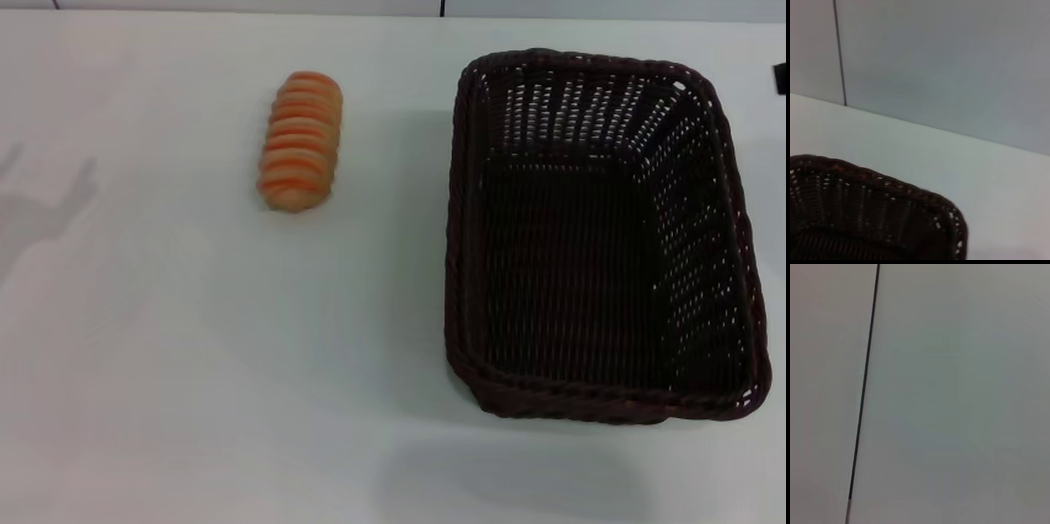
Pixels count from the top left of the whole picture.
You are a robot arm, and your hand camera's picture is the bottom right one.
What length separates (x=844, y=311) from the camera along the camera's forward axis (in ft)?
1.42

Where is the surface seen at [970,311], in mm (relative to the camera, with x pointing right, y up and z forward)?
(72, 118, 471)

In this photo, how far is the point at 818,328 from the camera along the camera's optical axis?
1.387ft

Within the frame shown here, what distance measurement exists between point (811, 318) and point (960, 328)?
199 mm

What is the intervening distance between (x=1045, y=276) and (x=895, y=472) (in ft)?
1.18

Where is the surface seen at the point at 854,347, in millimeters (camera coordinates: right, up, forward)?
(-85, 61, 433)

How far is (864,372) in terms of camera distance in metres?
0.44

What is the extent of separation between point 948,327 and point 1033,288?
0.14 m

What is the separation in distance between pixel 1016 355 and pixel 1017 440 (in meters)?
0.12

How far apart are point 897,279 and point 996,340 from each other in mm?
164

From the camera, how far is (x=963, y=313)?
46.8 cm

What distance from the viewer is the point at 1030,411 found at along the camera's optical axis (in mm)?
487

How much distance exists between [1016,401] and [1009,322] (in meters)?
0.12

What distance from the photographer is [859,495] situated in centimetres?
43.1

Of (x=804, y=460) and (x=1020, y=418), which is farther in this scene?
(x=1020, y=418)

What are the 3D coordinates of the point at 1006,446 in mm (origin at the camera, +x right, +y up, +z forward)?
(125, -76, 477)

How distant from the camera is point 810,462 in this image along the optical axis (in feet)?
1.36

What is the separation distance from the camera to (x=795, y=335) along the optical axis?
1.359ft

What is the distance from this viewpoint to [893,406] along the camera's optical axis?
44.3cm
